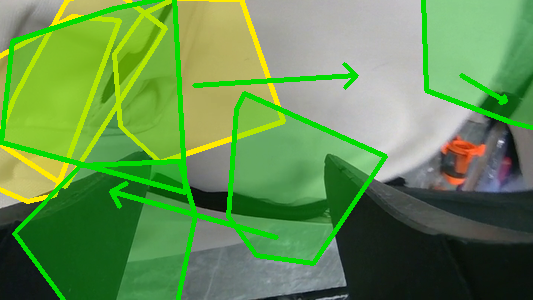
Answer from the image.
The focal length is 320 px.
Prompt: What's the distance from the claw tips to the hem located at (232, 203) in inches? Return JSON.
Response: {"answer_in": 1.7}

